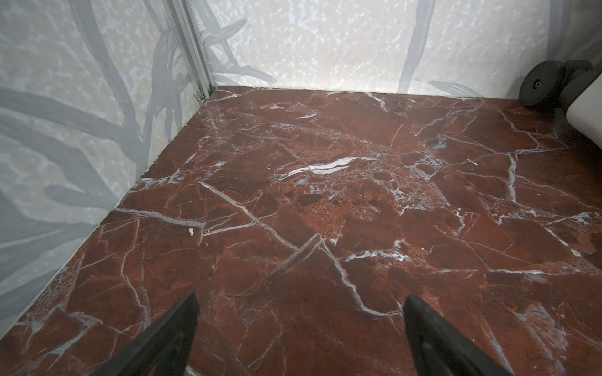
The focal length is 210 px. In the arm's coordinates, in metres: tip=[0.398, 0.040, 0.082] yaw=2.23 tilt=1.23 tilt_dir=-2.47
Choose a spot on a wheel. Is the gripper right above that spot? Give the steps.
Wheel: pixel (542, 84)
Going straight down, the gripper lands at: (301, 344)
Gap right in the picture ≈ 0.352 m
Gap up in the picture ≈ 0.279 m
Picture right, in the arm's axes = (cos(yaw), sin(yaw)) = (cos(2.23), sin(2.23)) = (-0.612, 0.790)
Picture up, in the arm's axes = (-sin(yaw), cos(yaw)) = (-0.790, -0.612)
Move = gap right × picture right + gap up × picture up = 0.352 × (-0.612, 0.790) + 0.279 × (-0.790, -0.612) = (-0.436, 0.107) m
Target = tip + move = (0.398, 0.040) + (-0.436, 0.107) = (-0.038, 0.147) m
Length of the move = √((-0.436)² + 0.107²) = 0.449 m
Lined up (within 0.02 m)? 0.449 ≥ 0.02, so no
